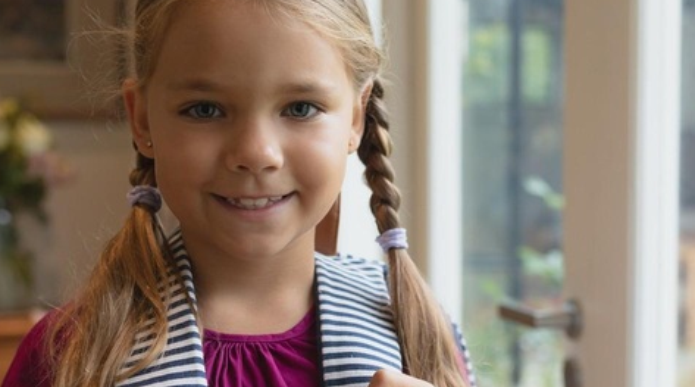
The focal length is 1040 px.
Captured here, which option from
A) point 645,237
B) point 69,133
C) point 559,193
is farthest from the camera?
point 69,133

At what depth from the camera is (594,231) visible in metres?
1.23

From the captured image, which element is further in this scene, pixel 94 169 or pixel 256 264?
pixel 94 169

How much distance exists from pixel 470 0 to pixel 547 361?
1.88 ft

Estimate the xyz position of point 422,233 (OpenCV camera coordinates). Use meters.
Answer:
(0.12, 0.06, 1.68)

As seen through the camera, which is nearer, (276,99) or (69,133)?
(276,99)

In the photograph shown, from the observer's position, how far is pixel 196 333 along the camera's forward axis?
2.74 feet

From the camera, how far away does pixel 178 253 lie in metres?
0.89

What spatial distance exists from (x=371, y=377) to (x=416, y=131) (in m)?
0.91

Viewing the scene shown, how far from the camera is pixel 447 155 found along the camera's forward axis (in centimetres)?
167

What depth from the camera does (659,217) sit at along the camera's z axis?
3.79ft

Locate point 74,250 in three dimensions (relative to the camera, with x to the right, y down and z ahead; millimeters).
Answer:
(-797, 168, 3041)

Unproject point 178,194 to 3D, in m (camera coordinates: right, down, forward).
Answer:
(-0.13, 0.00, 0.81)

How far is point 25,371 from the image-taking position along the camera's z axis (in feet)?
2.94

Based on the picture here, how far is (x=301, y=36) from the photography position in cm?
81

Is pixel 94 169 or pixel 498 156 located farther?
pixel 94 169

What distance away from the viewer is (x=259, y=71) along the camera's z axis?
79 centimetres

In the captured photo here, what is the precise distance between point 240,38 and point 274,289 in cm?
22

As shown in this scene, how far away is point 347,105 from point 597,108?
467 millimetres

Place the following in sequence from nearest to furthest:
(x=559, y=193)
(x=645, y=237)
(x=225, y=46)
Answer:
(x=225, y=46) → (x=645, y=237) → (x=559, y=193)

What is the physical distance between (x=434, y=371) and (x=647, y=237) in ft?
1.28

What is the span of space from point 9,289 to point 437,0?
165cm

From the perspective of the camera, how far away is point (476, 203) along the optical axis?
1.66 m
